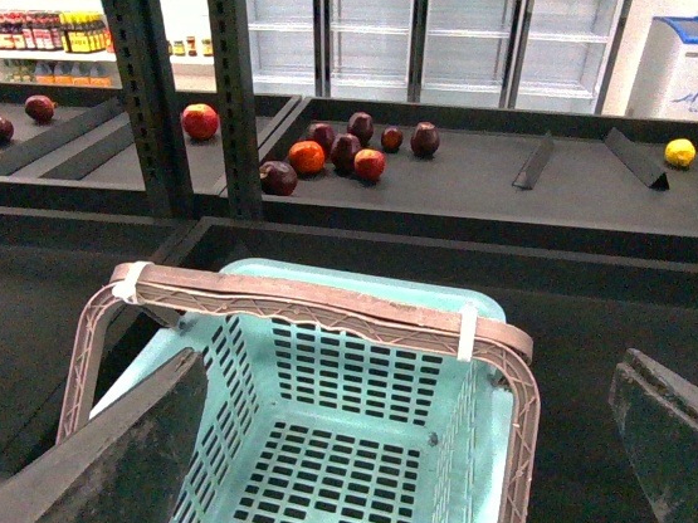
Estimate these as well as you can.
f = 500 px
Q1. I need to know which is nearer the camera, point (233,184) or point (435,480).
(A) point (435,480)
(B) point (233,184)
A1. A

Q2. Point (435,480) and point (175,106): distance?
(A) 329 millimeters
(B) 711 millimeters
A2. B

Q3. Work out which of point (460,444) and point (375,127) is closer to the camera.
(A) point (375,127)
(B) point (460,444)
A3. B

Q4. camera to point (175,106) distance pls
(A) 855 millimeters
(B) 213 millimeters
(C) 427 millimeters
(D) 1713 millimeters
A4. A

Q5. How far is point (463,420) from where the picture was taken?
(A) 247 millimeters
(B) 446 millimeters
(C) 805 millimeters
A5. B

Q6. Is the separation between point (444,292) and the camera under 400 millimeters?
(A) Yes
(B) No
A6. B

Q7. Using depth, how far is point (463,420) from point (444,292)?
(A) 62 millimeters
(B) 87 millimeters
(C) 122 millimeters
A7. C

